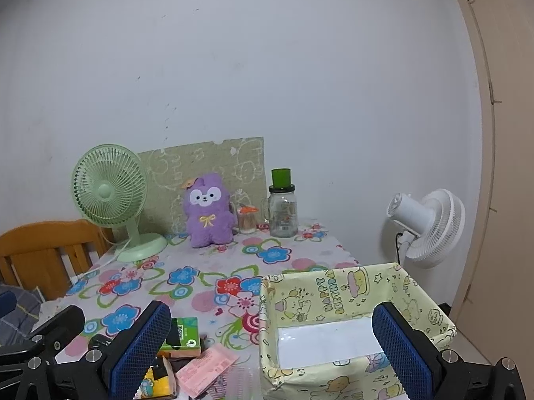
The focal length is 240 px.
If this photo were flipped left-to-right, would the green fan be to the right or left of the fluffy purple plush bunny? Right.
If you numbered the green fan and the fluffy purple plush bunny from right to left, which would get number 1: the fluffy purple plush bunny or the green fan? The fluffy purple plush bunny.
